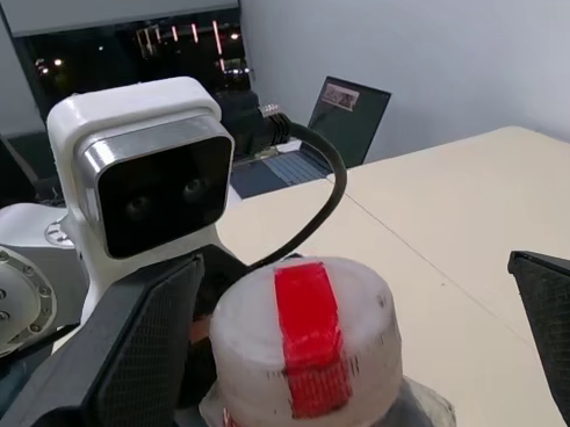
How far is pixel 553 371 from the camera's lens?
3.29 inches

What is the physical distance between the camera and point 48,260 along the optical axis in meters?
0.21

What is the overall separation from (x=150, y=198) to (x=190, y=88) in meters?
0.04

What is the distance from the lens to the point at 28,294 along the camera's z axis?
209mm

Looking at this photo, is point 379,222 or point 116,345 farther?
point 379,222

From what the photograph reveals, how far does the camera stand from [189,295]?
0.303ft

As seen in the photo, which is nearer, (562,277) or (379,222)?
(562,277)

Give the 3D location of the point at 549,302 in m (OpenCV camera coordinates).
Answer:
(0.052, 0.017, 0.085)

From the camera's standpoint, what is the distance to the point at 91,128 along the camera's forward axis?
0.13 m

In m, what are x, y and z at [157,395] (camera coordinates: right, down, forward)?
(-0.021, 0.030, 0.074)

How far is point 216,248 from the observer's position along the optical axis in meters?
0.18

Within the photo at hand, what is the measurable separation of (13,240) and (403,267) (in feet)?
1.25

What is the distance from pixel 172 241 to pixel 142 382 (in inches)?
3.28

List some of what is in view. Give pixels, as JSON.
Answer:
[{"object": "red-and-white cap", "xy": [304, 335]}]

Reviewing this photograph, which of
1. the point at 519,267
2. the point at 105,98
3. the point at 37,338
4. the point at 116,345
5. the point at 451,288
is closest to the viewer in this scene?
the point at 116,345

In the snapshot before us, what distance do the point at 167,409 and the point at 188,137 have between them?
0.07 meters

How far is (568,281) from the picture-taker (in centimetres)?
7.9

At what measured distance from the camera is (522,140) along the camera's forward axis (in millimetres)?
757
